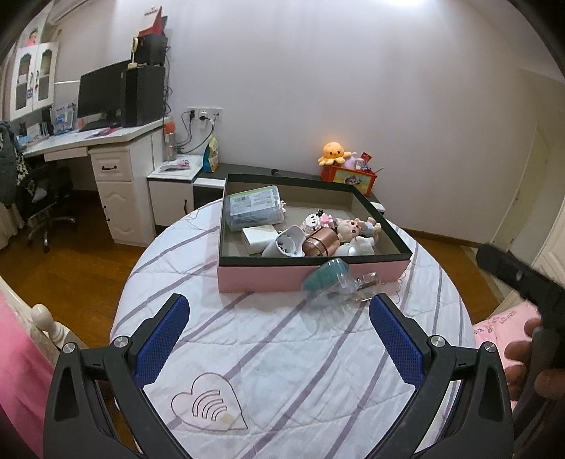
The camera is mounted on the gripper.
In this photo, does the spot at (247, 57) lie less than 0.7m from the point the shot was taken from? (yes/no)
no
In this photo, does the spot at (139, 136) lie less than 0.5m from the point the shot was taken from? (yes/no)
no
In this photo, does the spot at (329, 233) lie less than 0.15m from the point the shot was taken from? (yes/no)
no
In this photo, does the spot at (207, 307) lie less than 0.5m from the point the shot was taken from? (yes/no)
yes
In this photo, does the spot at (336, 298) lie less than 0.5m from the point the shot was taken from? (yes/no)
yes
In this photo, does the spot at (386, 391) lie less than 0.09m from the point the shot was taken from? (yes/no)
no
